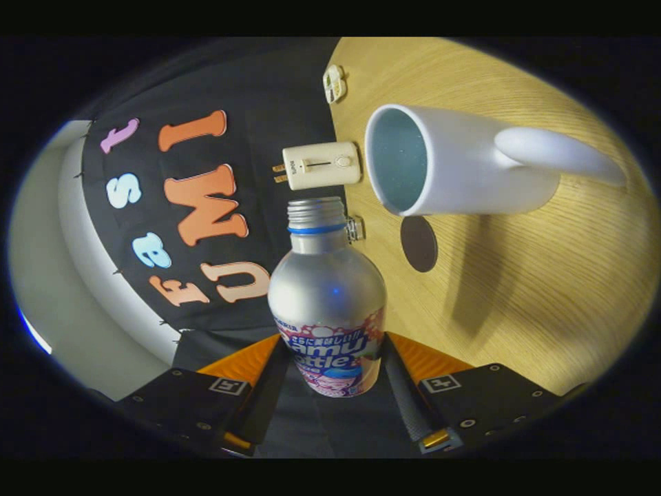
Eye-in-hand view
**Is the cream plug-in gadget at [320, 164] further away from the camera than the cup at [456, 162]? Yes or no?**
Yes.

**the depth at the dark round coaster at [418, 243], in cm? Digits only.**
30.2

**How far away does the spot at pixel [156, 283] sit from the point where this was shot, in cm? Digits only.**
97.9

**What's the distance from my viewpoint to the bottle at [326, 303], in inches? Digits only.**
4.0

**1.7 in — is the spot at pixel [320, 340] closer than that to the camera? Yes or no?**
No.

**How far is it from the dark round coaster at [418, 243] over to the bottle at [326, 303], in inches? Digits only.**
9.5

